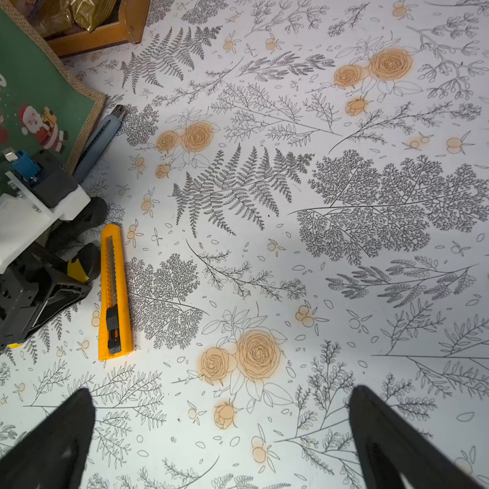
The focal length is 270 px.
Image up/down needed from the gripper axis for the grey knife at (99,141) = up
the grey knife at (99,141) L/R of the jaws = left
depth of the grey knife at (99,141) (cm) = 35.9
